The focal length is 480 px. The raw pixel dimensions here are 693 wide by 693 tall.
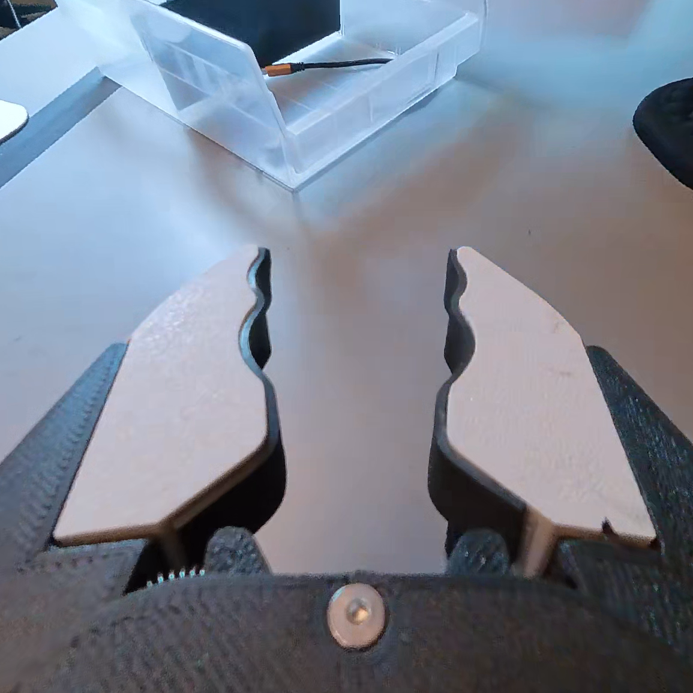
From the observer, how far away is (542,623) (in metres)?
0.053

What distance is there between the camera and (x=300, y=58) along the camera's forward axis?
41.3 centimetres

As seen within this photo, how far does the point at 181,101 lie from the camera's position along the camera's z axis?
33.7 cm

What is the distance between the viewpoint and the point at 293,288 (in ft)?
0.896

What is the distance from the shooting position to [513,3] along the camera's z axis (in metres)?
0.443

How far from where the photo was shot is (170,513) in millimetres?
67

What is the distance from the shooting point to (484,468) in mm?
71

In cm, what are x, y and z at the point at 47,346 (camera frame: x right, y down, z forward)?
(-16.0, -0.3, 26.6)

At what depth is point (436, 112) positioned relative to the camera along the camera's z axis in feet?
1.158

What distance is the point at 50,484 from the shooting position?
0.071 m
